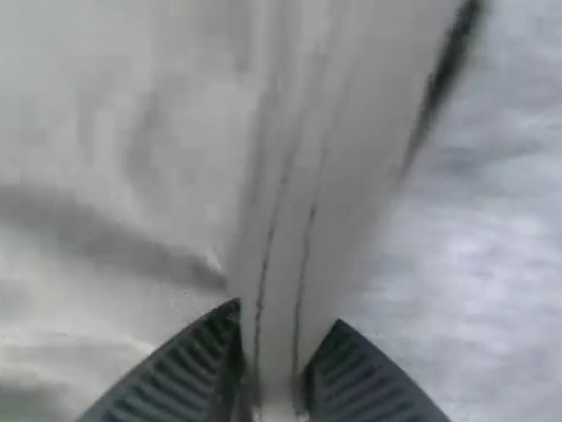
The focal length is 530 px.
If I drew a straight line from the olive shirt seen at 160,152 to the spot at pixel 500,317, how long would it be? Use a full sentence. Measured point to point, the olive shirt seen at 160,152 and the spot at pixel 500,317 are 0.107 metres apart.
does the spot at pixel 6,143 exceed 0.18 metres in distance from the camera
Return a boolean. False
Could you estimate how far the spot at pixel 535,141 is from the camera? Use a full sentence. The z-distance from the camera to the spot at pixel 535,141 is 0.128 metres.
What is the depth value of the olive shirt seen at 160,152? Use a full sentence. The distance between the lens and the olive shirt seen at 160,152 is 0.136 metres.
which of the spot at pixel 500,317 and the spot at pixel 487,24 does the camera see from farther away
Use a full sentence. Comparing the spot at pixel 487,24 and the spot at pixel 500,317, the more distant object is the spot at pixel 500,317.
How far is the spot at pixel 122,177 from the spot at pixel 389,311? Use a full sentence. The spot at pixel 389,311 lies at a distance from the spot at pixel 122,177 of about 0.084 metres.
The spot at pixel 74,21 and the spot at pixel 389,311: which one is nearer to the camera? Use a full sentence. Comparing the spot at pixel 74,21 with the spot at pixel 389,311, the nearer to the camera is the spot at pixel 74,21.
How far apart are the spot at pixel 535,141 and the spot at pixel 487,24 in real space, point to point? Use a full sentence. distance from the spot at pixel 535,141 to the spot at pixel 487,24 is roughly 0.032 metres
